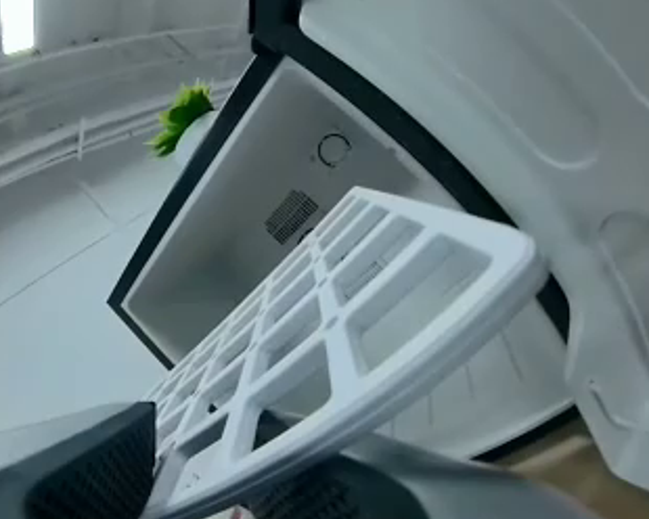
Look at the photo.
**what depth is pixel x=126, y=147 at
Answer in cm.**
roughly 261.5 cm

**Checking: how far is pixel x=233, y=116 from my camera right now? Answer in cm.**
roughly 26.6 cm

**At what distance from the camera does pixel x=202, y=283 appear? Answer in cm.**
roughly 51.3 cm

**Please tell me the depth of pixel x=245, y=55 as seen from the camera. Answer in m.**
roughly 3.952 m

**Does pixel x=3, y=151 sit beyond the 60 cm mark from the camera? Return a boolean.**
true

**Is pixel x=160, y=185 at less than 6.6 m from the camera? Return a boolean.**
true

